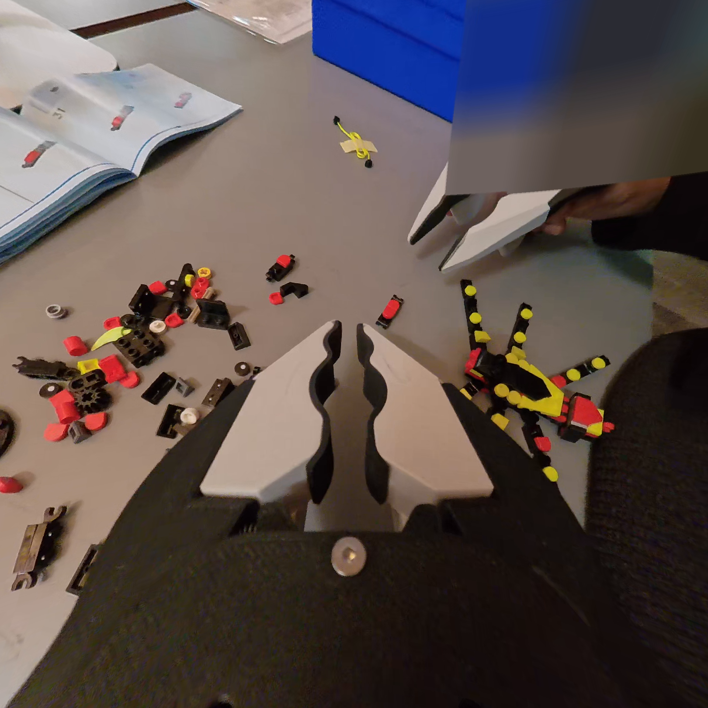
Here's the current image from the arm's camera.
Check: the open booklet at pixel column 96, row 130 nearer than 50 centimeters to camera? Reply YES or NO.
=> YES
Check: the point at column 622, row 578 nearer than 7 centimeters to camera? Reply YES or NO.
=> NO
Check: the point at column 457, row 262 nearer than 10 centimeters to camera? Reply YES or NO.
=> NO
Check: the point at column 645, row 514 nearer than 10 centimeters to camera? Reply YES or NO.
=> NO
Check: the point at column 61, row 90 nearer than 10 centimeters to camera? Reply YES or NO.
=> NO
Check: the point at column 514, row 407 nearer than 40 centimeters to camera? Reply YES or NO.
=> YES
